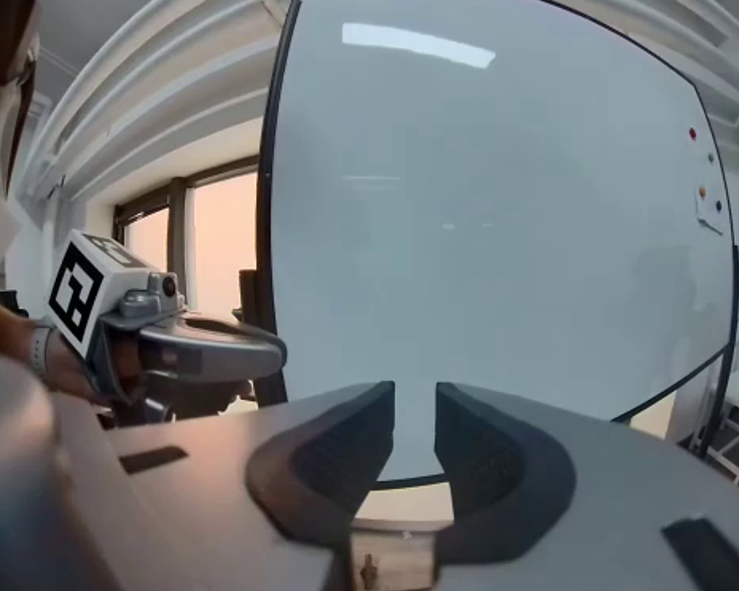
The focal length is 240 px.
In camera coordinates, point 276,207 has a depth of 282 mm.
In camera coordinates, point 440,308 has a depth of 281 mm.
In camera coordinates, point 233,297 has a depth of 1341 mm.
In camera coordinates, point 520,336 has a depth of 278 mm.
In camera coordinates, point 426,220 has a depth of 271 mm.
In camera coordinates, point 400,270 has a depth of 279 mm.
